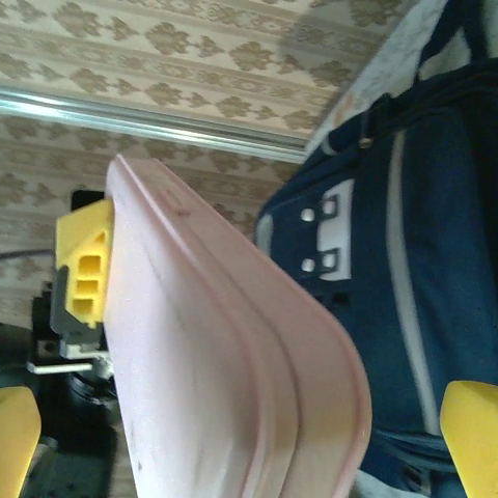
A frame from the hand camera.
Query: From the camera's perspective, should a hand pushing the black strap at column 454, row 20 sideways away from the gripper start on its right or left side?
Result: left
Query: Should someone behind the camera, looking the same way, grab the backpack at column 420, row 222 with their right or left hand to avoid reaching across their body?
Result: right
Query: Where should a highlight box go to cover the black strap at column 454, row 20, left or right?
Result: right
